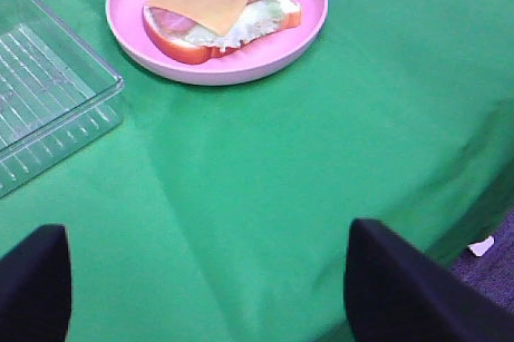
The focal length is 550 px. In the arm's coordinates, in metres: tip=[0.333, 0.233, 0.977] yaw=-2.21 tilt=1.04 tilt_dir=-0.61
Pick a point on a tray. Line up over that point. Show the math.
Tray: pixel (1, 86)
Where the gripper would land: below the image
Gap right in the image ≈ -0.188 m
Gap up in the image ≈ 0.279 m
Image right, in the arm's axes = (cos(yaw), sin(yaw)) = (cos(-2.21), sin(-2.21)) = (-0.597, -0.803)
Image up, in the arm's axes = (-sin(yaw), cos(yaw)) = (0.803, -0.597)
Move = gap right × image right + gap up × image up = -0.188 × (-0.597, -0.803) + 0.279 × (0.803, -0.597) = (0.336, -0.016) m
New position = tip + move = (0.333, 0.233) + (0.336, -0.016) = (0.669, 0.217) m
Length of the move = √(0.336² + (-0.016)²) = 0.336 m
Already lined up (within 0.02 m)? 0.336 ≥ 0.02, so no
